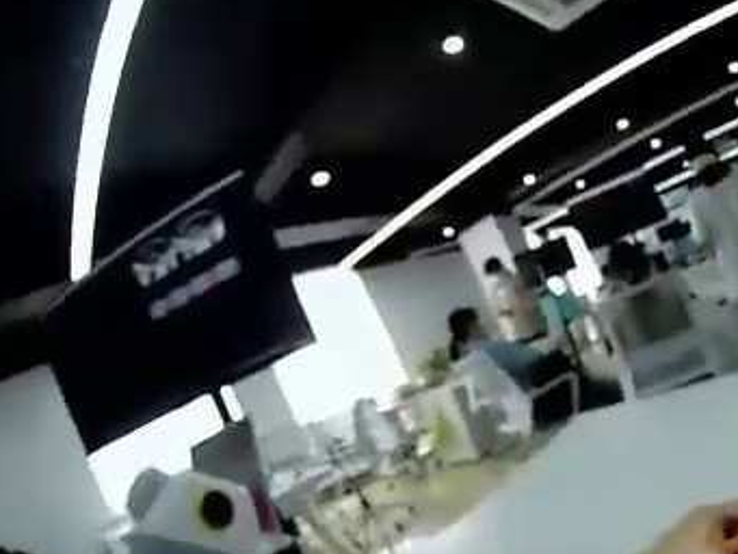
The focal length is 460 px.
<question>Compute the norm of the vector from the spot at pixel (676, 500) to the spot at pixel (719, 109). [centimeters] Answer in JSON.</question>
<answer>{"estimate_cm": 654.8}</answer>
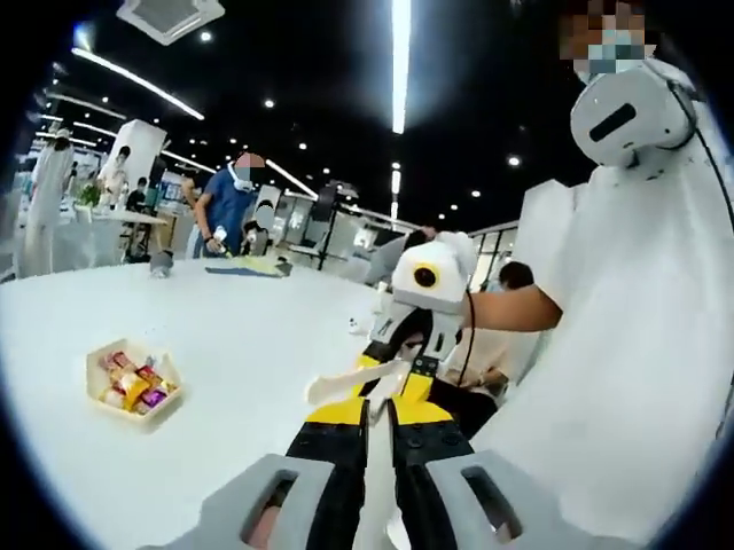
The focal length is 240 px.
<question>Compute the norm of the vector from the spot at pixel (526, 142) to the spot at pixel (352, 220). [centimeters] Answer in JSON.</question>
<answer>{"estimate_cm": 456.8}</answer>
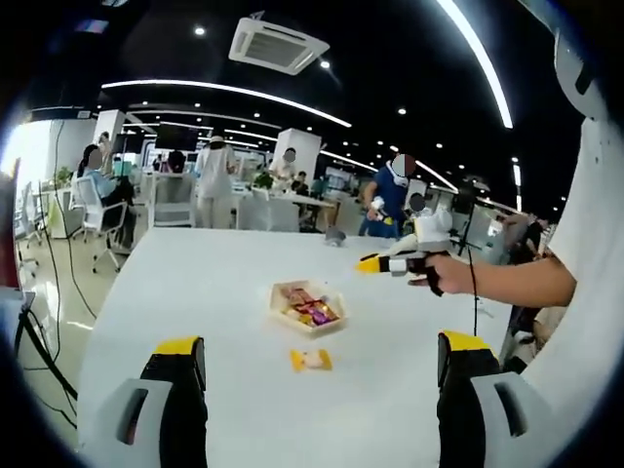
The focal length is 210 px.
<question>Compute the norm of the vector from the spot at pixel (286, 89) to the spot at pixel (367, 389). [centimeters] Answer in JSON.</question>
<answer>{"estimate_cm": 436.2}</answer>
